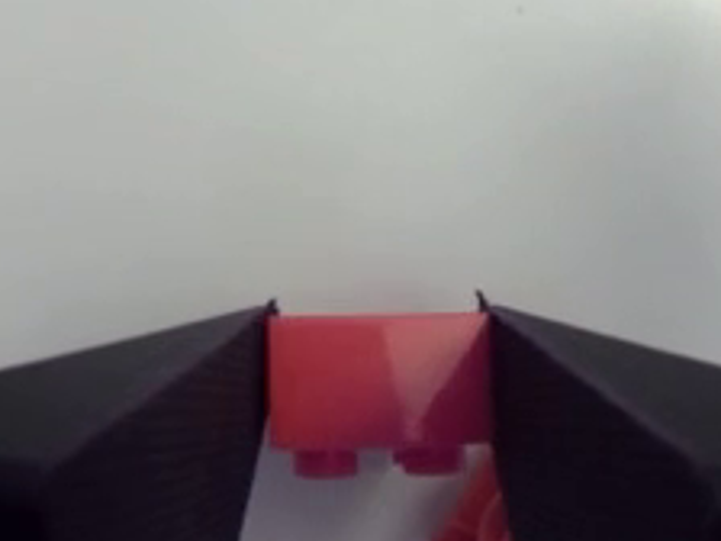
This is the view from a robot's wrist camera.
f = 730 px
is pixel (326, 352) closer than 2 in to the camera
No
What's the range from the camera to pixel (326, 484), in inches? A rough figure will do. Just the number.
5
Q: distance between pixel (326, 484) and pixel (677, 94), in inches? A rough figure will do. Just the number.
4
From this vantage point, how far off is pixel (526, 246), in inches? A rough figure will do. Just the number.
5
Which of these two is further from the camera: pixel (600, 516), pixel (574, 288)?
pixel (574, 288)
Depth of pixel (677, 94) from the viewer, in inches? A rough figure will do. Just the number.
5
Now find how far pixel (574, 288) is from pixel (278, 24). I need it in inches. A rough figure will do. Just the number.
3
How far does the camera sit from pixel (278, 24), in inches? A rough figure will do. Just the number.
5
